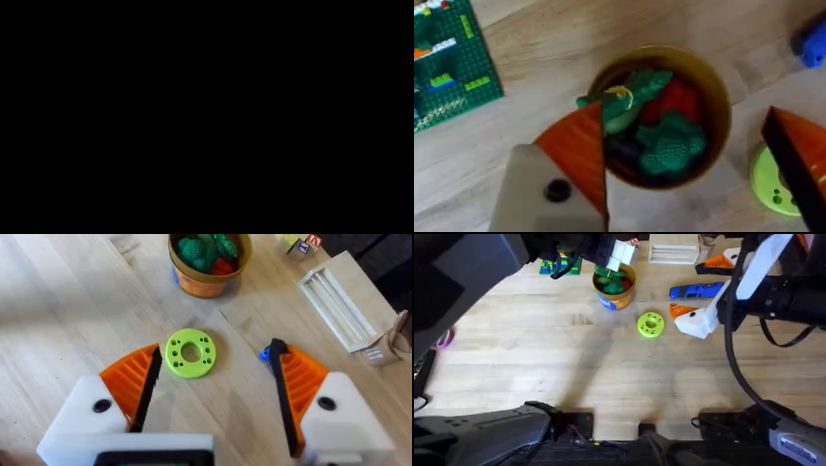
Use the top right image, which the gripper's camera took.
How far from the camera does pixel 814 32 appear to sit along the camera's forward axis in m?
0.432

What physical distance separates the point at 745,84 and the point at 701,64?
0.352 feet

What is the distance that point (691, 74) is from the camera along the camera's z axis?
383 millimetres

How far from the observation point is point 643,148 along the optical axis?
0.348 meters

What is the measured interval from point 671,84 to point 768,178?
0.500 ft

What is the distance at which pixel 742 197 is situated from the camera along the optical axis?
1.332 ft

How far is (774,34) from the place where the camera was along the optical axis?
458 mm

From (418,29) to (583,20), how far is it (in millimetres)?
231

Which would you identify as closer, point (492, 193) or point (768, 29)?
point (492, 193)

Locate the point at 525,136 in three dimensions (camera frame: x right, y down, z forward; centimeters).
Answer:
(-12.1, 2.6, 42.7)

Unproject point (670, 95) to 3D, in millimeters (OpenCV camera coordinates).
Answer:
(54, -23, 375)

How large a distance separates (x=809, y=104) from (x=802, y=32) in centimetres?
9.7

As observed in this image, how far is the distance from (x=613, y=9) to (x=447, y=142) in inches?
11.12

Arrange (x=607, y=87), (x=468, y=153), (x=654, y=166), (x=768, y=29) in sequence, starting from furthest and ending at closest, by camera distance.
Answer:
(x=768, y=29) > (x=468, y=153) > (x=607, y=87) > (x=654, y=166)

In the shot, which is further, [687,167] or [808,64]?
[808,64]

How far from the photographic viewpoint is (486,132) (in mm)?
429

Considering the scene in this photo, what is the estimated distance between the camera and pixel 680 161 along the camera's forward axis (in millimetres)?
321

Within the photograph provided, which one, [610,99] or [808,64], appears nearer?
[610,99]

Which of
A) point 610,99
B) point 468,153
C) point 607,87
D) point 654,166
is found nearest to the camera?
point 654,166

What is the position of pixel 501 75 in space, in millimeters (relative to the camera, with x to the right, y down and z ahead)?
(-158, -54, 448)

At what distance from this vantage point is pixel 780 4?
46.8 centimetres

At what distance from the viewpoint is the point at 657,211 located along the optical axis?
40.2 cm

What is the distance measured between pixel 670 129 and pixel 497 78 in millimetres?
246
